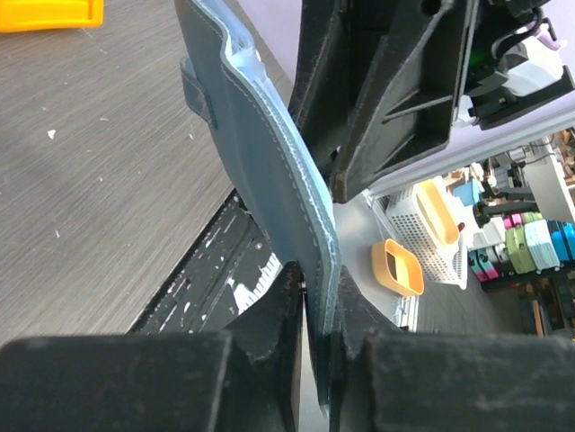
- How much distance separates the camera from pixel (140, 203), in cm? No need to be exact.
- Roughly 47 cm.
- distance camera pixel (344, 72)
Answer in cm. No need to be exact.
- 18 cm from the camera.
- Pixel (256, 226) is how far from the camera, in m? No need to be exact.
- About 0.61 m.
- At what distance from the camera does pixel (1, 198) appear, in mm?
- I'd say 362 mm.
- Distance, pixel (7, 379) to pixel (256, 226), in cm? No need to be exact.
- Just about 57 cm.
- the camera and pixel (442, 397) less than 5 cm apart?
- Yes.
